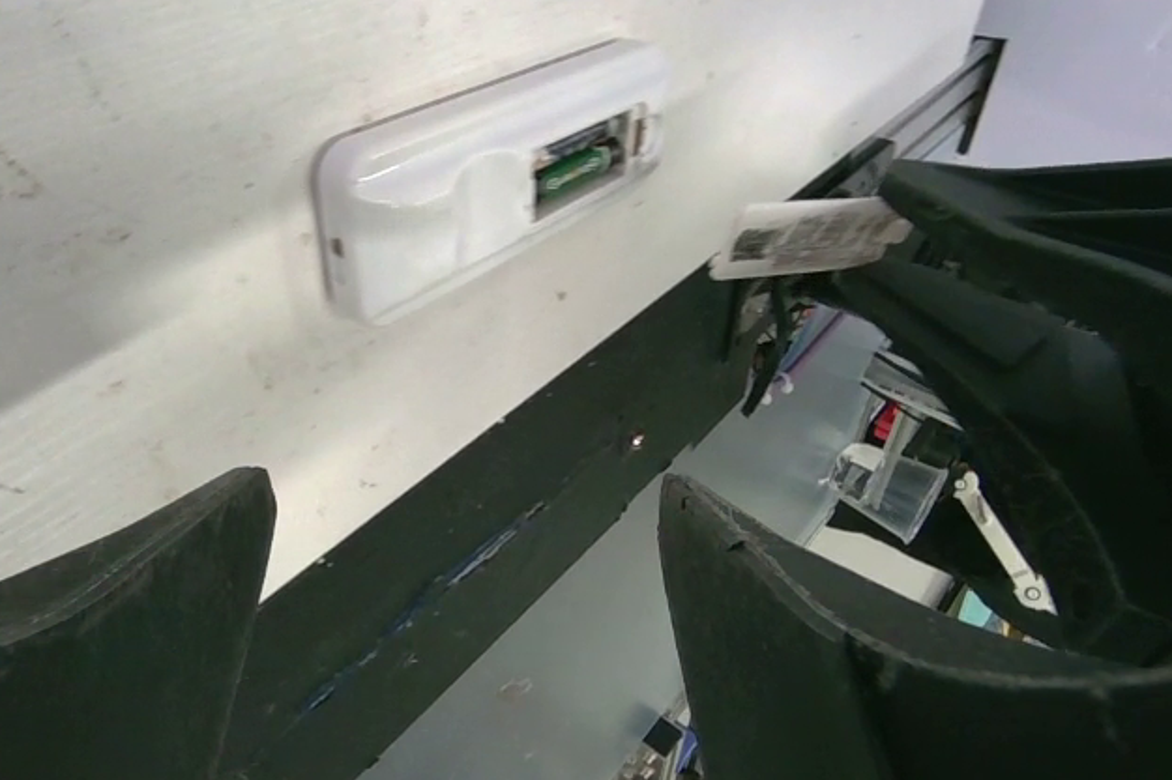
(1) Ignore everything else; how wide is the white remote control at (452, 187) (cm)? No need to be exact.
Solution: 4 cm.
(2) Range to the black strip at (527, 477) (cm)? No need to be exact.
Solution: 34 cm.
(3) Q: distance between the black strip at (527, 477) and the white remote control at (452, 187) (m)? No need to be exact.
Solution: 0.17 m.
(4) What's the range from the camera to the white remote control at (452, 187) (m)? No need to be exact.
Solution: 0.20 m.
